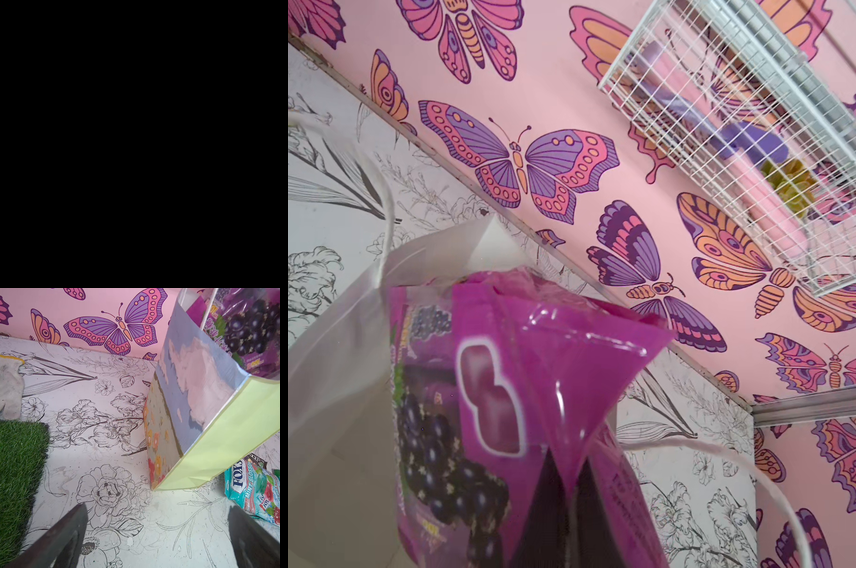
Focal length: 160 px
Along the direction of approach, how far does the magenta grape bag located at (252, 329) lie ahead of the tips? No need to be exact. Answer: 14 cm.
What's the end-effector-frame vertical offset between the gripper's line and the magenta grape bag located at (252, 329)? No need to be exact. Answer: Up by 10 cm.
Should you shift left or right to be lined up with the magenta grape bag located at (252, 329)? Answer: Right.
